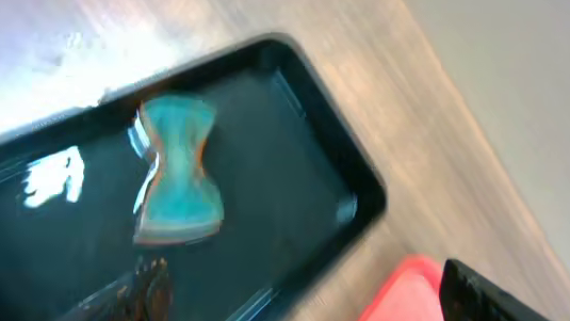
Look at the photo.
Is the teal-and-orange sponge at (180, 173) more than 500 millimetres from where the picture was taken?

No.

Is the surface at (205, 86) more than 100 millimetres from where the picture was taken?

Yes.

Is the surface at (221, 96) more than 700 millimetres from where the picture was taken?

No.

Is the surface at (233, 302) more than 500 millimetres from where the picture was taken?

No.

